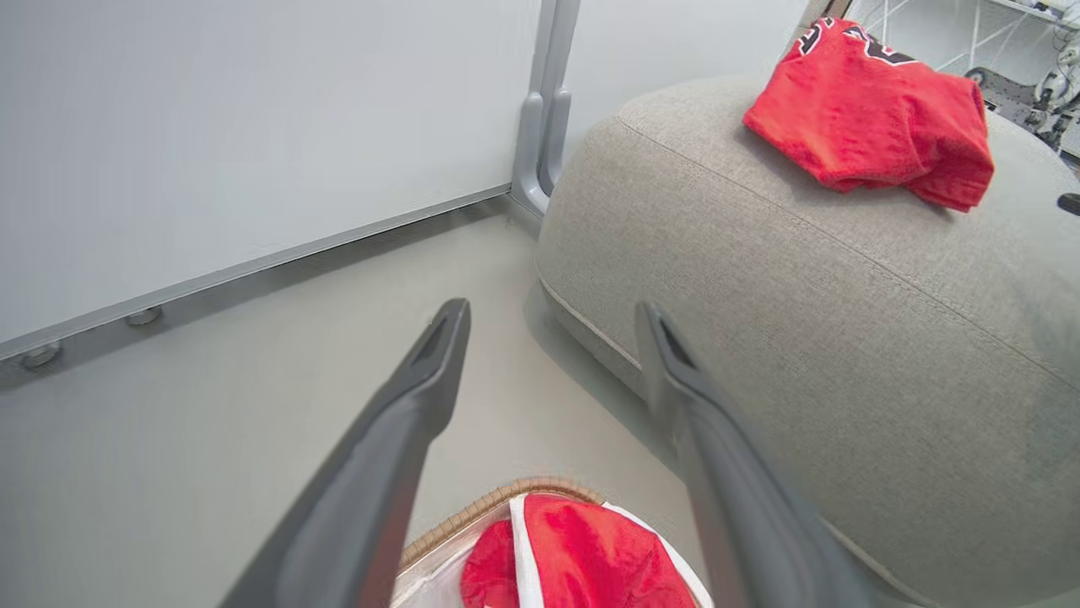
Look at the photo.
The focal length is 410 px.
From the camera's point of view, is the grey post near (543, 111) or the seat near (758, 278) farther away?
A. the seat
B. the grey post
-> B. the grey post
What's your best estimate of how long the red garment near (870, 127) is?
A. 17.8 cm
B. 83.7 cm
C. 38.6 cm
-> A. 17.8 cm
